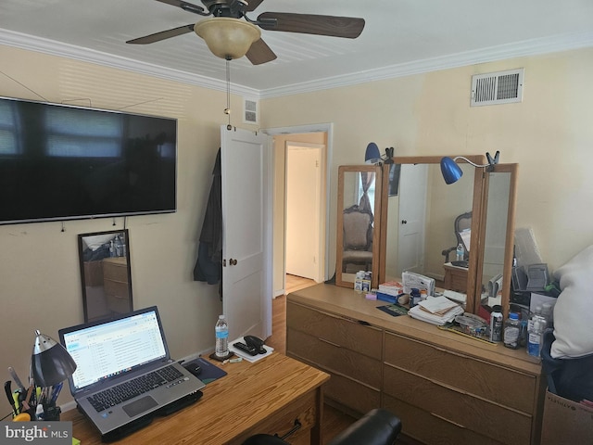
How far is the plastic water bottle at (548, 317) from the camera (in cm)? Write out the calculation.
Opposite edges: (548, 304), (546, 328)
True size parallel to the image plane ~ 12.8 cm
Apparent size = sqrt((548 - 546)**2 + (328 - 304)**2) = 24 px
Focal length ~ 390 px
Depth = focal length * true size / apparent size = 390 * 12.8 / 24 = 208.0 cm
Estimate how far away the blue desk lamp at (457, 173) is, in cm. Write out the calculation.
Opposite edges: (440, 169), (498, 163)
True size parallel to the image plane ~ 34.8 cm
Apparent size = sqrt((498 - 440)**2 + (169 - 163)**2) = 58 px
Depth = focal length * true size / apparent size = 390 * 34.8 / 58 = 234.0 cm
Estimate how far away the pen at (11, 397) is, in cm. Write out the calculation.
Opposite edges: (6, 380), (14, 415)
True size parallel to the image plane ~ 11.6 cm
Apparent size = sqrt((14 - 6)**2 + (415 - 380)**2) = 36 px
Depth = focal length * true size / apparent size = 390 * 11.6 / 36 = 125.7 cm
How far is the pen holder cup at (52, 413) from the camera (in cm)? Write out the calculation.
Opposite edges: (43, 412), (61, 412)
True size parallel to the image plane ~ 5.9 cm
Apparent size = 61 - 43 = 18 px
Depth = focal length * true size / apparent size = 390 * 5.9 / 18 = 127.8 cm
